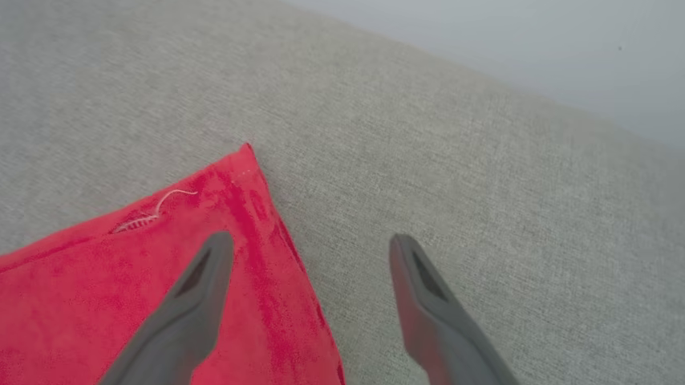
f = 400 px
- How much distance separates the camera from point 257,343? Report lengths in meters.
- roughly 0.179 meters
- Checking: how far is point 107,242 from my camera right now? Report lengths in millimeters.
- roughly 188 millimeters
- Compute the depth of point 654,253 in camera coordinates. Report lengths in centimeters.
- roughly 23.1 centimeters
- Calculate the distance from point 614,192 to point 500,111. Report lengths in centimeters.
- roughly 7.9 centimeters
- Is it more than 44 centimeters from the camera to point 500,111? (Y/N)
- N
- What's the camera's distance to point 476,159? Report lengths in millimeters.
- roughly 241 millimeters
